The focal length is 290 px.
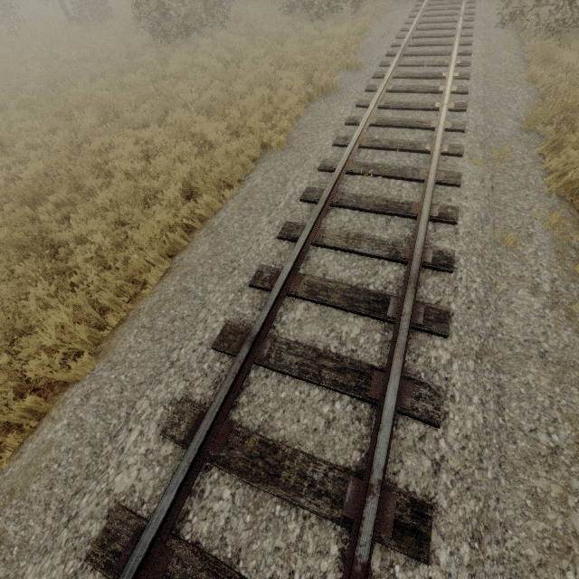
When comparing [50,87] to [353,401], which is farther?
[50,87]

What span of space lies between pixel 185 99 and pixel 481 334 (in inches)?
414

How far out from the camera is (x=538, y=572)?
2172 millimetres

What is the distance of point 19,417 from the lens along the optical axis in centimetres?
355

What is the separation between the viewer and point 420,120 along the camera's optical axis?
249 inches

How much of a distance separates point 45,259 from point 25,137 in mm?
6520

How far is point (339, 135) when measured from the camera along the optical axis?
252 inches

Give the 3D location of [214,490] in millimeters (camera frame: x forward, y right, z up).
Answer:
(2572, -663, -1789)

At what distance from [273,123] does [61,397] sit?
24.5 ft

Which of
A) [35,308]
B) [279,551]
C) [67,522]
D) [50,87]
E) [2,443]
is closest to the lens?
[279,551]

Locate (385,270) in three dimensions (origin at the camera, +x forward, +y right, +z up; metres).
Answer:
(3.92, 1.30, 0.26)

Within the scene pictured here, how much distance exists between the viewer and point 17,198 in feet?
21.8

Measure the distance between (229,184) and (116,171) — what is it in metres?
3.29

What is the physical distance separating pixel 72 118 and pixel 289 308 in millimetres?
11329

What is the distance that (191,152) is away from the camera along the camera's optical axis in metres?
7.06

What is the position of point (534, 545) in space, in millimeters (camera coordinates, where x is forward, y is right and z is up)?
(2264, 1914, -1998)

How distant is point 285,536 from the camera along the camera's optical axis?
7.64 ft

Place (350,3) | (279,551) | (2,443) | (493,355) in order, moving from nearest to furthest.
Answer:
(279,551)
(493,355)
(2,443)
(350,3)

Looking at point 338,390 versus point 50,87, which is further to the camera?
point 50,87

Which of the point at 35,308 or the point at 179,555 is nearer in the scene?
the point at 179,555

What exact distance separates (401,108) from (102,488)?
8587 mm

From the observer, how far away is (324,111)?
7.61m

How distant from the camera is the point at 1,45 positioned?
1984 cm
